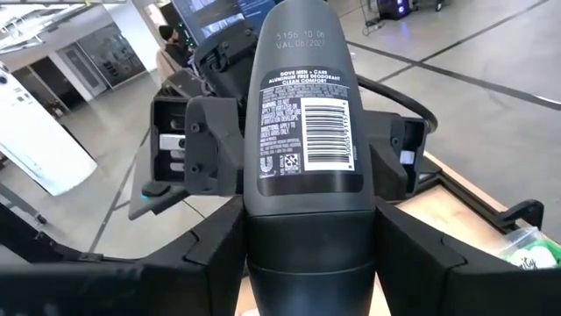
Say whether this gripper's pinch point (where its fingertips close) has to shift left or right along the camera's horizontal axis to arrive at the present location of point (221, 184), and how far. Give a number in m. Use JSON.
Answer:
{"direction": "left", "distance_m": 0.041}

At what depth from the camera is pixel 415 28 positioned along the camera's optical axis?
11.922ft

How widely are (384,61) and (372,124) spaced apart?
11.140 ft

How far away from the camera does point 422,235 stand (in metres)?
0.073

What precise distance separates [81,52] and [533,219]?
20.103 ft

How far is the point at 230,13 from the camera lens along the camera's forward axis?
2.697ft

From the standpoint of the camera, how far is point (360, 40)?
4054 mm

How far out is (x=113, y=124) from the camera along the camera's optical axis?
5.164m

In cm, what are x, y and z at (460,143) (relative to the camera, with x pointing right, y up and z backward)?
(116.7, 9.8, -182.6)

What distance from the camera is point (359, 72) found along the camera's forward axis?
10.621ft

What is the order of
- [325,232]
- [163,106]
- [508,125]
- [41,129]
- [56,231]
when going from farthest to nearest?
1. [41,129]
2. [56,231]
3. [508,125]
4. [163,106]
5. [325,232]

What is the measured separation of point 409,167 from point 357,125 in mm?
131

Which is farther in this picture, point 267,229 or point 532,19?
point 532,19

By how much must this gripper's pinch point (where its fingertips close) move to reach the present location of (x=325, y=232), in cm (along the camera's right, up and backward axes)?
(0.2, -0.2, 3.0)

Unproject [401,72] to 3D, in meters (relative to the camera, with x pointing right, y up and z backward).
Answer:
(1.237, 0.876, -2.878)

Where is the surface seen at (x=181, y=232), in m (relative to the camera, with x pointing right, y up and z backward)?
(-0.745, -0.555, -2.141)

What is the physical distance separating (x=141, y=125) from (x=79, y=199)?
5.584 feet

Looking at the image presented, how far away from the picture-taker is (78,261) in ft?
1.633

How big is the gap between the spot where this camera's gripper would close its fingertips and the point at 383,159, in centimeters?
5.0

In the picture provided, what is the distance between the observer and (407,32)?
3.631m

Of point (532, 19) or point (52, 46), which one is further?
point (52, 46)

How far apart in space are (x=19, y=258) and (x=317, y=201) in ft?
1.975

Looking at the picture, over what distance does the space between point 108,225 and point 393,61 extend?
3.361 m

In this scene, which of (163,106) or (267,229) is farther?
(163,106)

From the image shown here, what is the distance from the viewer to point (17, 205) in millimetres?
3153

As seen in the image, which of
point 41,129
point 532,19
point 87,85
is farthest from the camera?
point 87,85

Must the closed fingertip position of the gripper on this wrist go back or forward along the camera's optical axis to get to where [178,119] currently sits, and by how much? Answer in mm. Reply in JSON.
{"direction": "forward", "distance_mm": 72}
